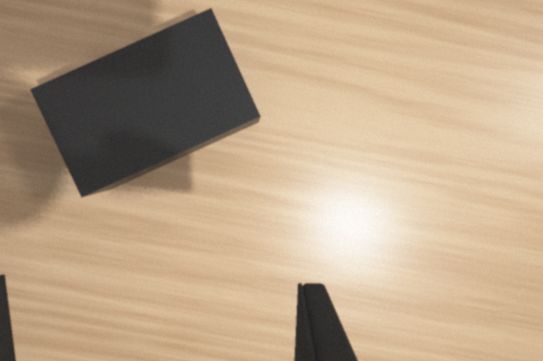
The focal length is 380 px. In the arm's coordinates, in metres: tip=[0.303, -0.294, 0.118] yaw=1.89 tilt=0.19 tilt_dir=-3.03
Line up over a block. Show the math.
Block: pixel (147, 104)
Where the gripper would land: (212, 220)
Offset right in the picture ≈ -0.025 m
Offset up in the picture ≈ 0.057 m
Picture right, in the arm's axes = (cos(yaw), sin(yaw)) = (cos(1.89), sin(1.89)) = (-0.314, 0.949)
Picture up, in the arm's axes = (-sin(yaw), cos(yaw)) = (-0.949, -0.314)
Move = offset right × picture right + offset up × picture up = -0.025 × (-0.314, 0.949) + 0.057 × (-0.949, -0.314) = (-0.046, -0.042) m
Goal = tip + move = (0.303, -0.294) + (-0.046, -0.042) = (0.257, -0.336) m
Length of the move = √((-0.046)² + (-0.042)²) = 0.062 m
Lined up before the move (within 0.02 m)? 0.062 ≥ 0.02, so no
